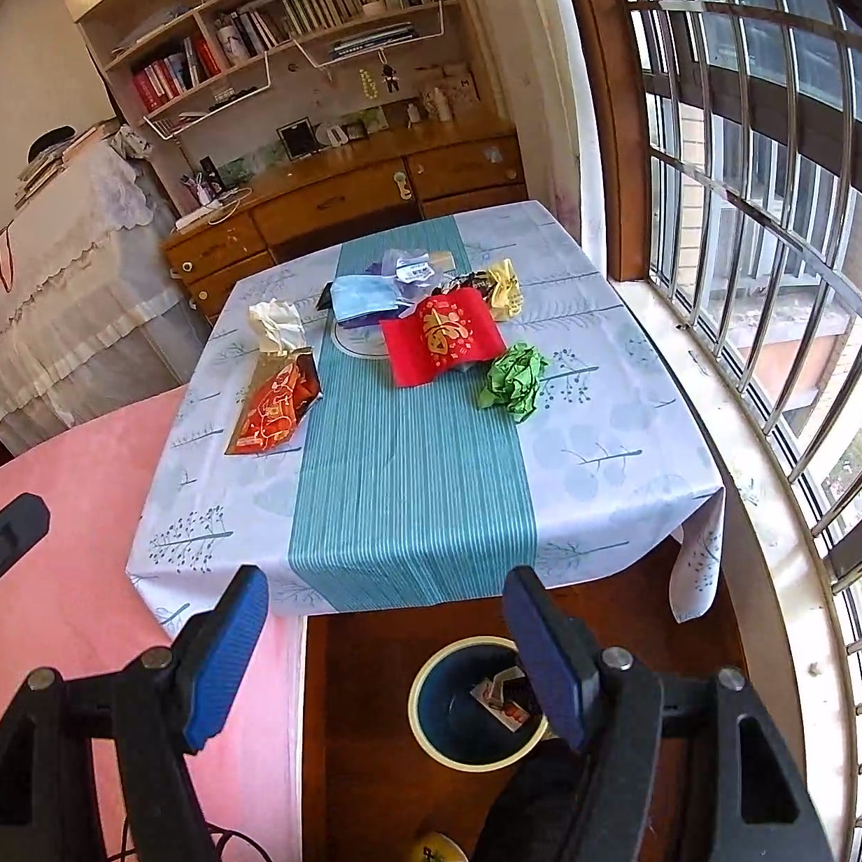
<question>A vertical line sweeps across the photo from right to left. Which does it reach last, the white crumpled wrapper or the red packet near column 444, row 338?</question>
<answer>The white crumpled wrapper</answer>
<question>Approaching the red packet near column 444, row 338 to sweep it over to the white crumpled wrapper: come at it from the left or right, in camera terms?</question>
<answer>Right</answer>
